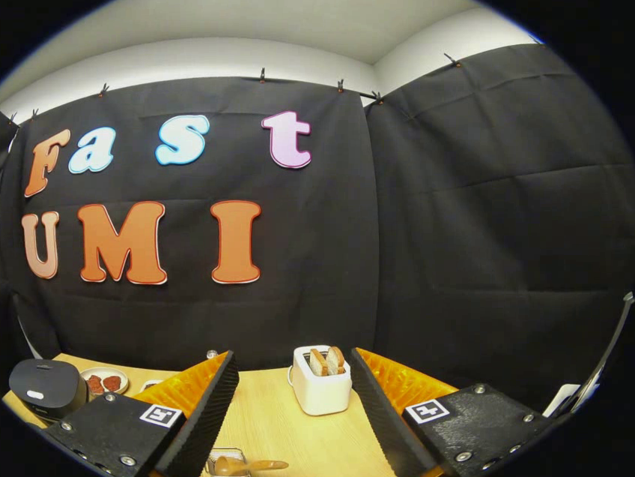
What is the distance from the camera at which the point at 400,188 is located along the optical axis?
84.2 centimetres

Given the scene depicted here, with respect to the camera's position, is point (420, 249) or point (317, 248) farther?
point (317, 248)

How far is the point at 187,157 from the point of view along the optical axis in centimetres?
68.0

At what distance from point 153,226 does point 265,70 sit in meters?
0.92

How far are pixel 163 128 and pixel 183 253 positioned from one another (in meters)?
0.52

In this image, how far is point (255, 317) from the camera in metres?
0.76

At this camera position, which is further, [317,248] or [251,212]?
[317,248]

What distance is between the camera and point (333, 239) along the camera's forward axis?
85.7 centimetres

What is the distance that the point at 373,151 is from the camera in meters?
0.96

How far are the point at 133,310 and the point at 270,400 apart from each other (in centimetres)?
55.5

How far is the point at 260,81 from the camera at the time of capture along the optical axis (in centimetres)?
77.7

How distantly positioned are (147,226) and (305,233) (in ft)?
1.76

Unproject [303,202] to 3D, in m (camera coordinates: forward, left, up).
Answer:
(0.828, 0.047, 0.144)

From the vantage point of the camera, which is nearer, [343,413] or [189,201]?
[343,413]

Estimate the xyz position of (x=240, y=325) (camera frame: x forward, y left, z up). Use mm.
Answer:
(741, 259, -341)

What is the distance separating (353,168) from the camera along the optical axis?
0.90 m

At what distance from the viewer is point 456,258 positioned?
2.107 feet

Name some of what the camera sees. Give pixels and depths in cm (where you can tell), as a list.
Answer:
- clear chopstick holder (230,468)
- white toaster (320,391): 43.5 cm
- dark rice cooker (48,387)
